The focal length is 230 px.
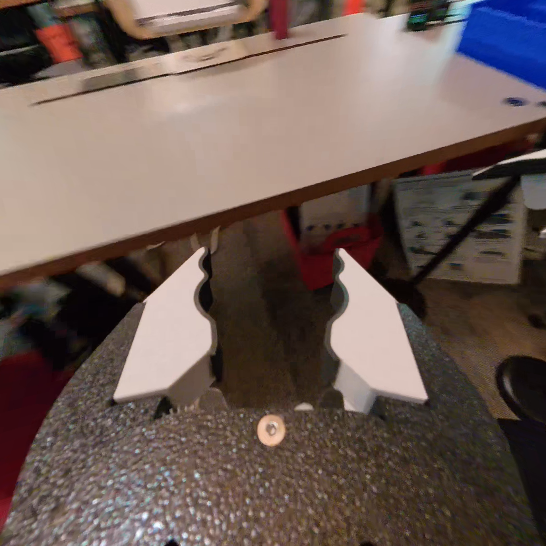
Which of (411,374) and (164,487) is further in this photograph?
(411,374)

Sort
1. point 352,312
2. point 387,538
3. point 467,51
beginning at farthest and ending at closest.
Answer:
1. point 467,51
2. point 352,312
3. point 387,538

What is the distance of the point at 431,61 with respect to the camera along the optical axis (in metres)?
0.564

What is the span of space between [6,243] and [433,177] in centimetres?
91.2

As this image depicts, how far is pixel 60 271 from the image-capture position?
13.86 inches

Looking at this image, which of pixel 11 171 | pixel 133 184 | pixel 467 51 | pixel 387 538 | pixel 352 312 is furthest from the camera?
pixel 467 51

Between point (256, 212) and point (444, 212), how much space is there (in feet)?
1.976

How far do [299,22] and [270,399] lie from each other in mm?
2052

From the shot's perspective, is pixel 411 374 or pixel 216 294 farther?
pixel 216 294

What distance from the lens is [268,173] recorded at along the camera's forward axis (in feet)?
1.278

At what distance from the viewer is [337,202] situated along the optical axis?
3.100 feet

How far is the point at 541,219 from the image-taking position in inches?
38.05

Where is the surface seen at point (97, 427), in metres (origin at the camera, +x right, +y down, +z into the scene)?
(-0.041, 0.036, 0.054)

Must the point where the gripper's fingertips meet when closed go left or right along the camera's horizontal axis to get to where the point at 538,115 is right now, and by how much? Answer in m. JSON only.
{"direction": "right", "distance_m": 0.481}

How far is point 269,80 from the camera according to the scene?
22.72 inches

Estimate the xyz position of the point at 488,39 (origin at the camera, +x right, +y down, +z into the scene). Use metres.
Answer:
(0.488, -0.530, 0.519)

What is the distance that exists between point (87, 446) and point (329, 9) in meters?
2.153

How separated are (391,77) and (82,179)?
0.700 metres

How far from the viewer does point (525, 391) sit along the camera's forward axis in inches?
31.43

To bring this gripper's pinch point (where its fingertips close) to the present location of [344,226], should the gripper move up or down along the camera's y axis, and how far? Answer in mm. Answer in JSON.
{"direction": "up", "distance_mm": 183}

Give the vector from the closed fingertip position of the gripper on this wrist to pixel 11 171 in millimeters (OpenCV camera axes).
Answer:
(-521, -187, 303)

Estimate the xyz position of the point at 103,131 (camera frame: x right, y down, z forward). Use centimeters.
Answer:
(-37.7, -31.6, 51.1)

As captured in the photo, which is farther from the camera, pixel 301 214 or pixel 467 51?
pixel 301 214

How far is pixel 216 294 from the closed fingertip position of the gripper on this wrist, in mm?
995

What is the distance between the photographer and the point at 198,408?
69 mm

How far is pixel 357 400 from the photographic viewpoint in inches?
2.63

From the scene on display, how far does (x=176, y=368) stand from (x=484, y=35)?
89.1 centimetres
